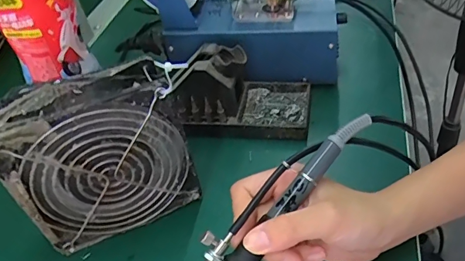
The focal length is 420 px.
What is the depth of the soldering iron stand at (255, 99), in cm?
41.6
